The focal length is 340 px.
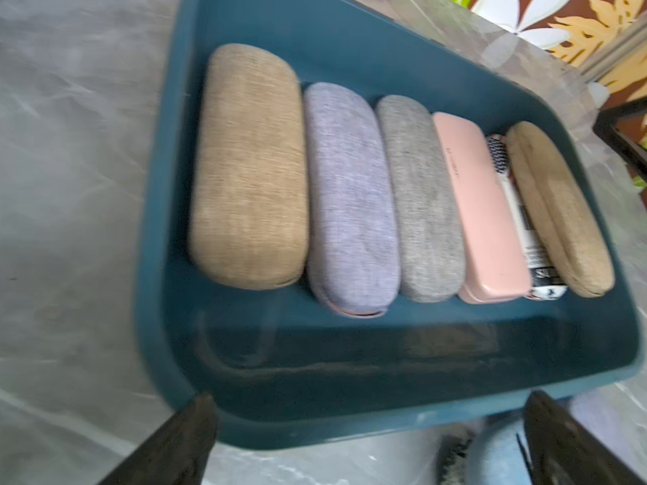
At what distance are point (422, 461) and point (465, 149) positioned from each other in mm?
232

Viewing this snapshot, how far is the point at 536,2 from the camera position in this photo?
1.637ft

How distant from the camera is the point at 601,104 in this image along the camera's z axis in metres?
0.625

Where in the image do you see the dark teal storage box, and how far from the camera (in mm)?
(181, 132), 149 mm

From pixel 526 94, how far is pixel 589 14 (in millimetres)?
433

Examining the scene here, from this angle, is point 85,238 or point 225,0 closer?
point 85,238

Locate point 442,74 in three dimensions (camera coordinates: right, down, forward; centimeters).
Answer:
(10.5, -13.8, 27.8)

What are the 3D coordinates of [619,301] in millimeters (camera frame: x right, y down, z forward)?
(251, 47, 258)

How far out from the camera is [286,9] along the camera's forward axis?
225mm

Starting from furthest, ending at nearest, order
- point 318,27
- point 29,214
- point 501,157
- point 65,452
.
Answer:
point 501,157 → point 318,27 → point 29,214 → point 65,452

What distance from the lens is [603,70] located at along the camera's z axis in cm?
60.9

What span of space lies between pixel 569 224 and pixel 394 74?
0.186 meters

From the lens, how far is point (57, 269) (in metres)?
0.179

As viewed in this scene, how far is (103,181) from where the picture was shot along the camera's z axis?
7.82 inches

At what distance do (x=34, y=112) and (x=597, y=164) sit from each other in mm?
663

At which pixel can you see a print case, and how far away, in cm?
[523, 231], 28.3 cm

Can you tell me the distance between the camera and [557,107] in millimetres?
493

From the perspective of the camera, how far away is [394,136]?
24.7 cm

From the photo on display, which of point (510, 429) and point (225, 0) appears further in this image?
point (225, 0)
